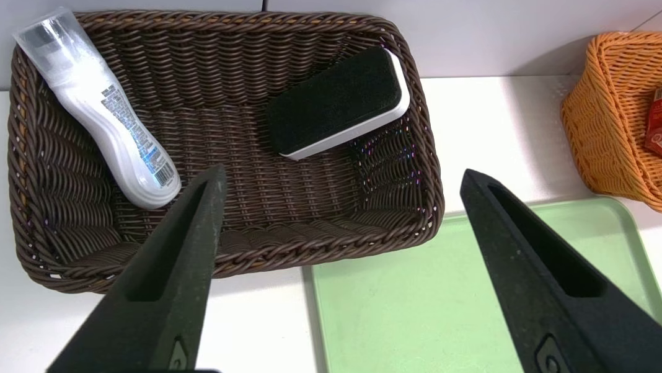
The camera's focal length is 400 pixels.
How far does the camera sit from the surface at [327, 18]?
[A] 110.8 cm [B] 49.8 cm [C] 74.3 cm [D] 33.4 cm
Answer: [D] 33.4 cm
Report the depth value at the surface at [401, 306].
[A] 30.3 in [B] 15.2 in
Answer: [B] 15.2 in
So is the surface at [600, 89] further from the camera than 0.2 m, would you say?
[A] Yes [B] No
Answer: [A] Yes
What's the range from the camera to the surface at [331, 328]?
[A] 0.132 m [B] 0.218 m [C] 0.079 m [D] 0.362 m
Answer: [D] 0.362 m
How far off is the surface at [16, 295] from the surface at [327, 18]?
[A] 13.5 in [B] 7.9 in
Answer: [A] 13.5 in
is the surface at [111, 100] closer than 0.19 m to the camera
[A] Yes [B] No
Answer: [B] No
